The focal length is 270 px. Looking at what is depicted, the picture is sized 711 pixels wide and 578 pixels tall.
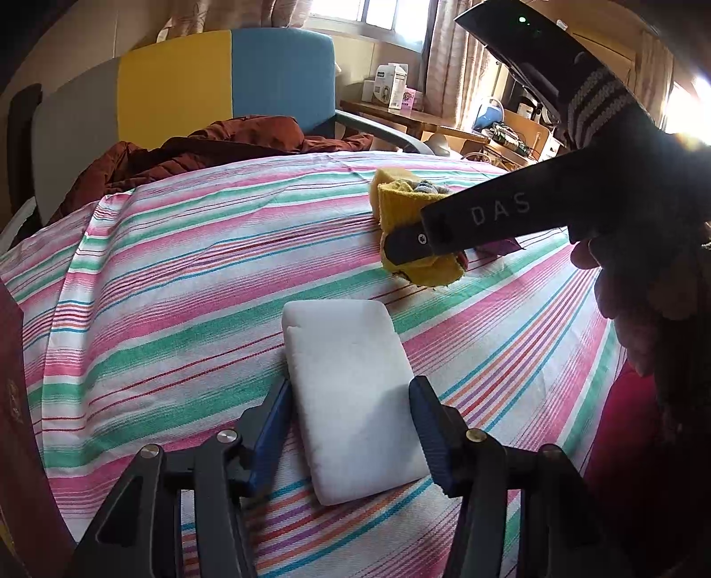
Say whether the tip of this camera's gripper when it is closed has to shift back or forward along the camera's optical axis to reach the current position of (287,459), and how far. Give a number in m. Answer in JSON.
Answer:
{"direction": "back", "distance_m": 0.028}

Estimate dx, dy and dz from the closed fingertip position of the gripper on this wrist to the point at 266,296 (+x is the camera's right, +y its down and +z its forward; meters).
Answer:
(-0.052, -0.044, 0.036)

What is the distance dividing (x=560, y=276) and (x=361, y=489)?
31.3 centimetres

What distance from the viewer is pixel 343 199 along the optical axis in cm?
27.8

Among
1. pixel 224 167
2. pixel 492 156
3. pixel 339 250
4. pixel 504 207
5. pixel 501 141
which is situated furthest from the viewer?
pixel 492 156

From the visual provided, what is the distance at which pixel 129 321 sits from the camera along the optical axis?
0.133 meters

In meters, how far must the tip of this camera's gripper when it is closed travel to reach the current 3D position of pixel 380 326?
0.032

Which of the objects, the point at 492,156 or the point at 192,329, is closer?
the point at 192,329

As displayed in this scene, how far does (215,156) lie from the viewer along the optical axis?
37.6 centimetres

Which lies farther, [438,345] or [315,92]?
[315,92]

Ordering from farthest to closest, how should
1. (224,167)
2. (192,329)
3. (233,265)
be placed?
(224,167) > (233,265) > (192,329)

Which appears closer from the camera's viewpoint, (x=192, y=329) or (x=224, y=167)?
(x=192, y=329)

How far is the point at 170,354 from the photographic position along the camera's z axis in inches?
4.98

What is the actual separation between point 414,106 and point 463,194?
4.991 feet

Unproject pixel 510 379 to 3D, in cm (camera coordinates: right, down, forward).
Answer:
(10.1, 4.3, 14.7)

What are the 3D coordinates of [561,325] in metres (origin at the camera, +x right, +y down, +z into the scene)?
(0.191, 0.013, 0.191)

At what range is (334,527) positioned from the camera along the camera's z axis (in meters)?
0.085

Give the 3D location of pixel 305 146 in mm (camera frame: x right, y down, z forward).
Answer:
(-86, -321, 462)

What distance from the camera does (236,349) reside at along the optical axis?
0.137 meters

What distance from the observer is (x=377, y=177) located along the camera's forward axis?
0.726 ft

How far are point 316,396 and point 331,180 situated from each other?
0.917 feet

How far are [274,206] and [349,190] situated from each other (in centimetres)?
9.6

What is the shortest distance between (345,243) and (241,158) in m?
0.317

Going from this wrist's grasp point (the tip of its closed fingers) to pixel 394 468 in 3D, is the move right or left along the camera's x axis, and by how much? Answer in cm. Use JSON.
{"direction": "right", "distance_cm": 1.9}

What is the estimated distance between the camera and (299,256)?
0.199 metres

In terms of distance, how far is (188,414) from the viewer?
10.7cm

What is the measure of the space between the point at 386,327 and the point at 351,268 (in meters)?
0.073
